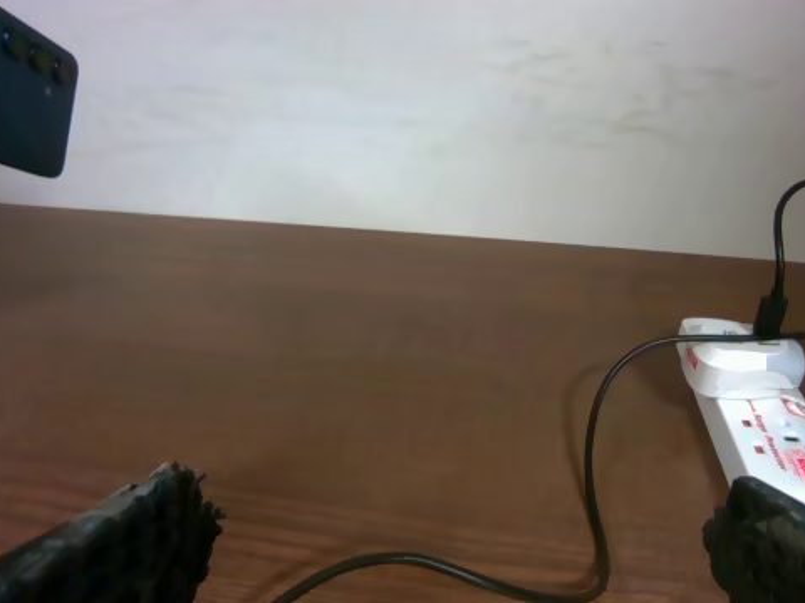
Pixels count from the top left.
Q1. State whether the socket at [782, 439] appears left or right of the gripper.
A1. Right

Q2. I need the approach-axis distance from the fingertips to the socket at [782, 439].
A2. ~0.183 meters

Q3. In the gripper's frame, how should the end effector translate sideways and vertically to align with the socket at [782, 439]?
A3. 0.183 meters to the right, 0.134 meters down

